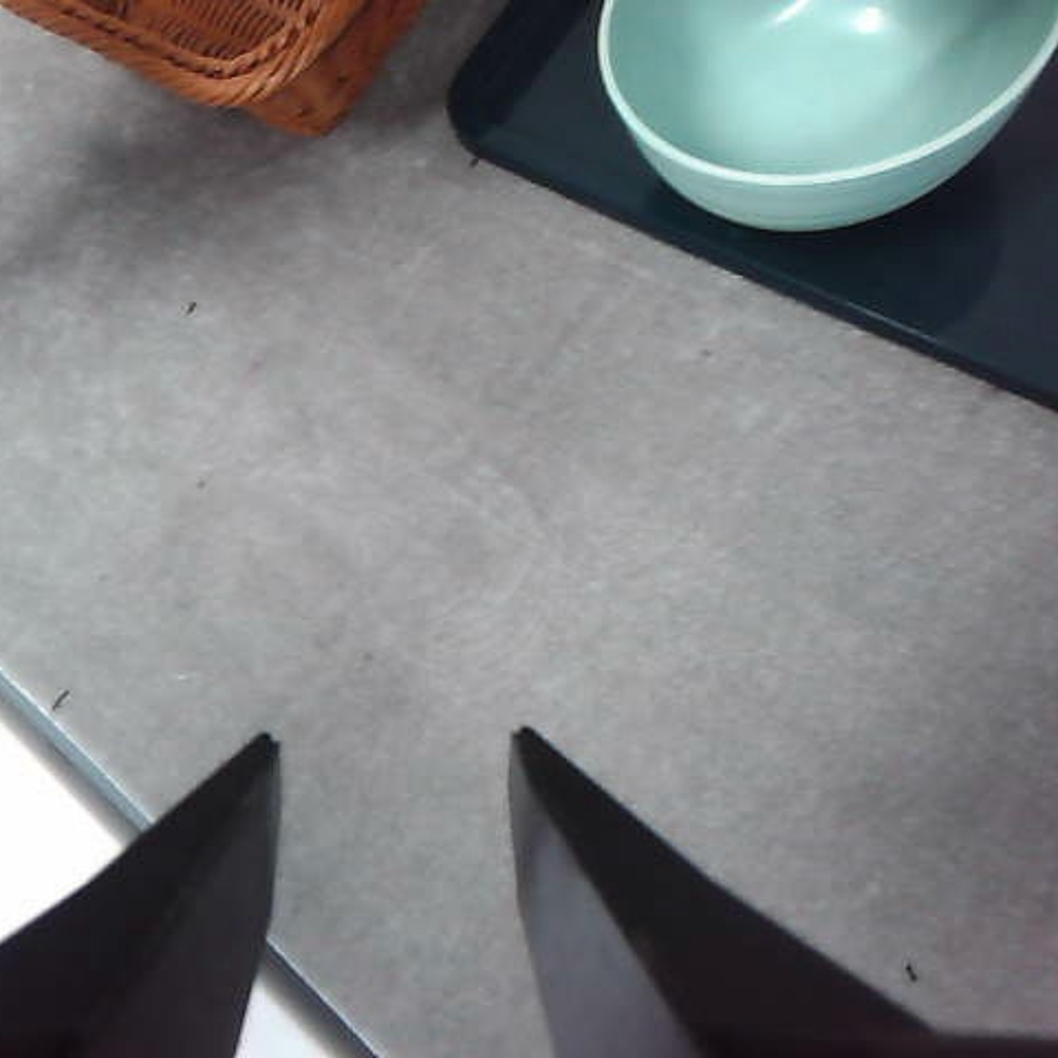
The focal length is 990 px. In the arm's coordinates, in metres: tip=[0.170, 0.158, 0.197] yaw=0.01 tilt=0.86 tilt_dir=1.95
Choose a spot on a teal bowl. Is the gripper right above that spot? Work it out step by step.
Teal bowl: pixel (796, 115)
Where the gripper would land: (633, 873)
Error right in the picture ≈ 0.075 m
Error up in the picture ≈ 0.230 m
Picture right, in the arm's axes = (cos(yaw), sin(yaw)) = (cos(0.01), sin(0.01)) = (1.000, 0.010)
Picture up, in the arm's axes = (-sin(yaw), cos(yaw)) = (-0.010, 1.000)
Move = error right × picture right + error up × picture up = 0.075 × (1.000, 0.010) + 0.230 × (-0.010, 1.000) = (0.073, 0.231) m
Target = tip + move = (0.170, 0.158) + (0.073, 0.231) = (0.243, 0.389) m
Length of the move = √(0.073² + 0.231²) = 0.242 m
Lined up (within 0.02 m)? 0.242 ≥ 0.02, so no
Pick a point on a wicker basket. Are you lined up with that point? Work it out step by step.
Wicker basket: pixel (292, 60)
Where the gripper would land: (633, 873)
Error right in the picture ≈ -0.077 m
Error up in the picture ≈ 0.252 m
Picture right, in the arm's axes = (cos(yaw), sin(yaw)) = (cos(0.01), sin(0.01)) = (1.000, 0.010)
Picture up, in the arm's axes = (-sin(yaw), cos(yaw)) = (-0.010, 1.000)
Move = error right × picture right + error up × picture up = -0.077 × (1.000, 0.010) + 0.252 × (-0.010, 1.000) = (-0.080, 0.251) m
Target = tip + move = (0.170, 0.158) + (-0.080, 0.251) = (0.090, 0.409) m
Length of the move = √((-0.080)² + 0.251²) = 0.263 m
Lined up (within 0.02 m)? 0.263 ≥ 0.02, so no
